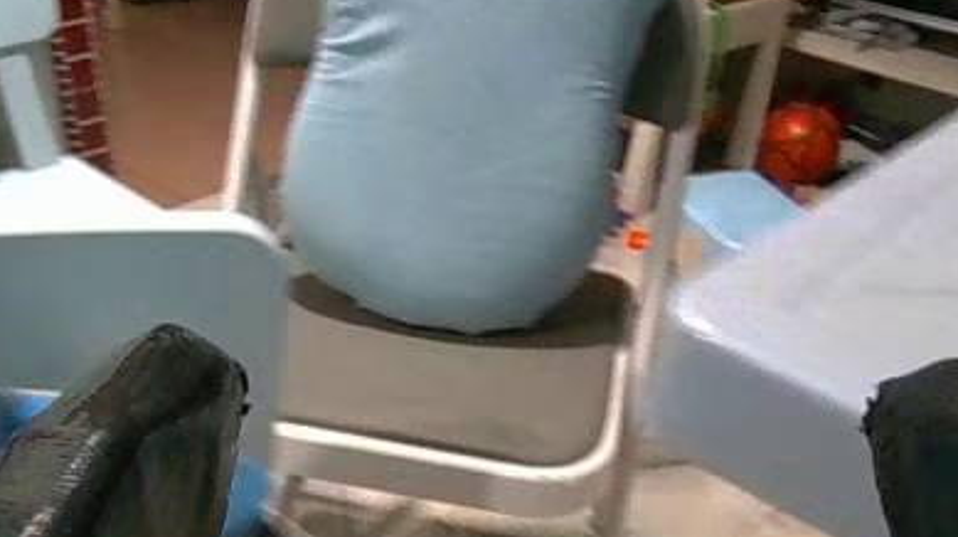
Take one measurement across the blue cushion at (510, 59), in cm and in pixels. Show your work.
Physical size ≈ 28.6 cm
Edge pixels: (311, 56), (636, 62)
Size in the image = sqrt((636 - 311)^2 + (62 - 56)^2) = 325 px
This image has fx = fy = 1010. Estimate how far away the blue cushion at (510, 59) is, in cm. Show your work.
Depth = focal length * physical size / size in the image = 1010 * 28.6 / 325 = 88.9 cm
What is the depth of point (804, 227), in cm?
34.9
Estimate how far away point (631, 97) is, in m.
0.909
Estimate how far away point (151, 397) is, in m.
0.081
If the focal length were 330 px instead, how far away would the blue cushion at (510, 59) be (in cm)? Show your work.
Depth = focal length * physical size / size in the image = 330 * 28.6 / 325 = 29.0 cm
